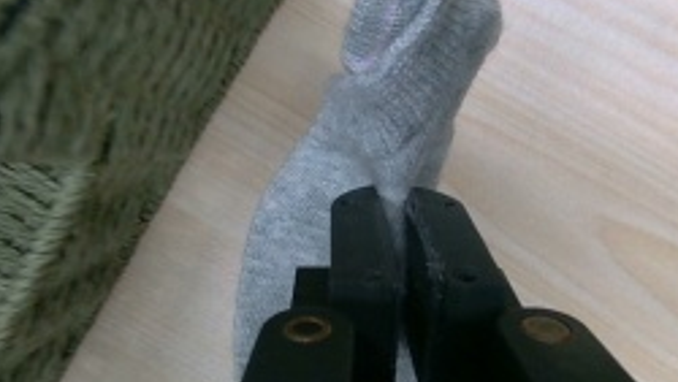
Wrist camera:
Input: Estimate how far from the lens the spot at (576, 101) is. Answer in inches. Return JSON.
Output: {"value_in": 7.5}
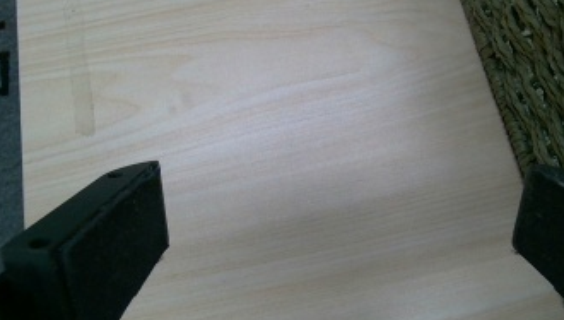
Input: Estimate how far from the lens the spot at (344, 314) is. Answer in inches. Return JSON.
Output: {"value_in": 6.2}
